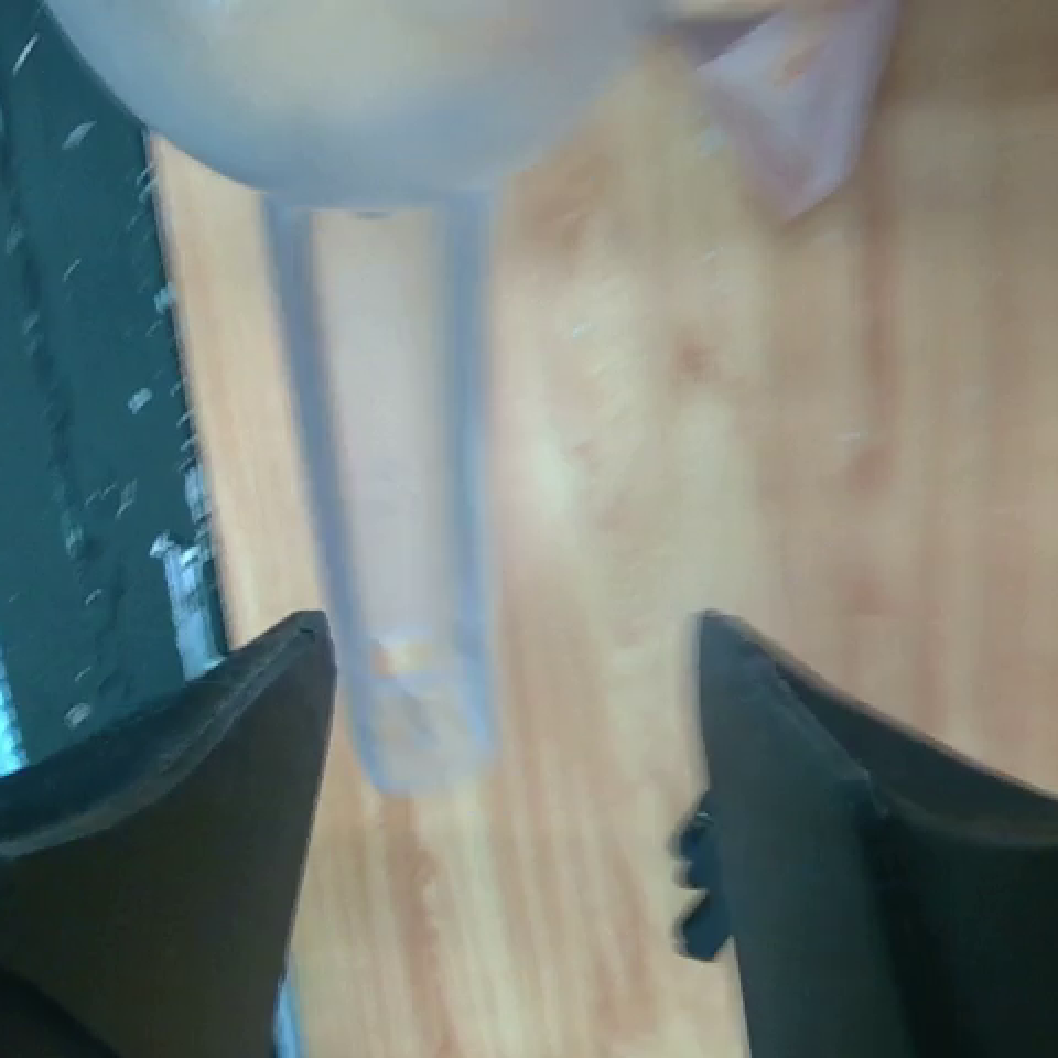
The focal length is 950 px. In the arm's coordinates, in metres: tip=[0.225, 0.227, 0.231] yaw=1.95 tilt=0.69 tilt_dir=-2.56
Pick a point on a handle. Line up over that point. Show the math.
Handle: pixel (380, 274)
Going straight down, the gripper lands at: (597, 455)
Error right in the image: about -0.083 m
Error up in the image: about 0.069 m
Image right, in the arm's axes = (cos(yaw), sin(yaw)) = (cos(1.95), sin(1.95)) = (-0.370, 0.929)
Image up, in the arm's axes = (-sin(yaw), cos(yaw)) = (-0.929, -0.370)
Move = error right * image right + error up * image up = -0.083 * (-0.370, 0.929) + 0.069 * (-0.929, -0.370) = (-0.033, -0.103) m
Goal = tip + move = (0.225, 0.227) + (-0.033, -0.103) = (0.192, 0.124) m
Length of the move = sqrt((-0.033)^2 + (-0.103)^2) = 0.108 m
Lined up before the move (within 0.02 m)? 0.108 >= 0.02, so no
